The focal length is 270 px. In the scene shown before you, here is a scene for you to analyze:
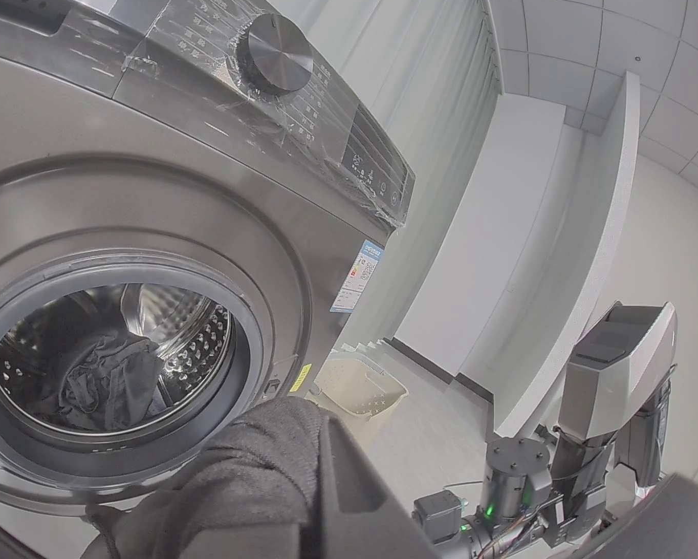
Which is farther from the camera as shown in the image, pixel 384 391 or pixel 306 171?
pixel 384 391

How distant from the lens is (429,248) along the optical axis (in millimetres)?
2223

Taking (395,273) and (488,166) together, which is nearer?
(395,273)

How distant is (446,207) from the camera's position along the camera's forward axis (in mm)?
2151

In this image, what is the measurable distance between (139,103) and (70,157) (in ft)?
0.171

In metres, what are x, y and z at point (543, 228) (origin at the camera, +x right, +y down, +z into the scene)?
(1.762, -0.434, 2.124)

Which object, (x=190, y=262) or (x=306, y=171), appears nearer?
(x=190, y=262)

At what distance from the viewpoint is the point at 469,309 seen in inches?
91.78

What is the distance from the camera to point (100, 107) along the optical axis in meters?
0.090

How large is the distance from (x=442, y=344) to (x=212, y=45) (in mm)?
2594

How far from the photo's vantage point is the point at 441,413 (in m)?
1.708

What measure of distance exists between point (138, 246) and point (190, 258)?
0.044m

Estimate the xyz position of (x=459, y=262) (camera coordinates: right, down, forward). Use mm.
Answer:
(1006, -150, 2362)

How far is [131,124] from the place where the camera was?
10.8 cm

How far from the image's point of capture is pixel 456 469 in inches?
45.20

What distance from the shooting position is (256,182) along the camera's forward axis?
0.195 meters

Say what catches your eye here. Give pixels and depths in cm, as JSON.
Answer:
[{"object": "plain white wall", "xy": [499, 229], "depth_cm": 223.0}]

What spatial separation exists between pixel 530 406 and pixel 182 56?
6.620 feet
